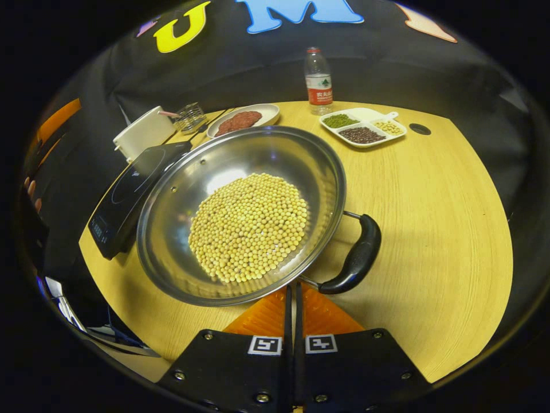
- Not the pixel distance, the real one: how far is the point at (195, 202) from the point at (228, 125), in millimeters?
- 300mm
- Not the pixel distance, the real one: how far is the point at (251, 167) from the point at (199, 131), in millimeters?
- 381mm
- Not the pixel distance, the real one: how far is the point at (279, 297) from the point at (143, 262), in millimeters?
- 162mm
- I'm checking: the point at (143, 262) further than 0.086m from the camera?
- Yes
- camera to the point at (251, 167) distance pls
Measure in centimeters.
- 27cm
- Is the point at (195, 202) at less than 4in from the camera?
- No
